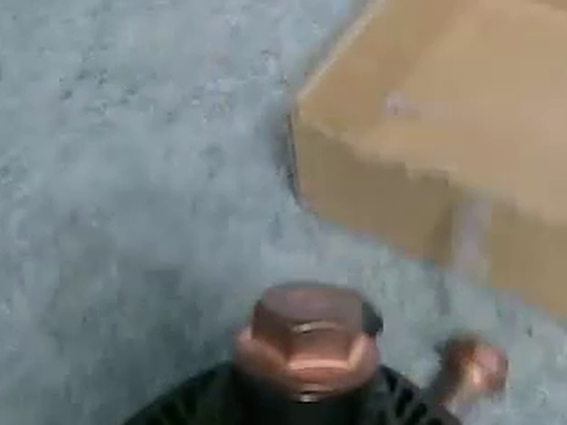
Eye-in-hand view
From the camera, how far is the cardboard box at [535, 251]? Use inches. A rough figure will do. 9
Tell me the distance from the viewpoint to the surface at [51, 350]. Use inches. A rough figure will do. 11
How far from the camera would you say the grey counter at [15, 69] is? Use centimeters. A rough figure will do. 36
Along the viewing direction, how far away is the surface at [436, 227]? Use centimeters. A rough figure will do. 26
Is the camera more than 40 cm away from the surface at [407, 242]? No
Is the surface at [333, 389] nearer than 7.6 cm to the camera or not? No
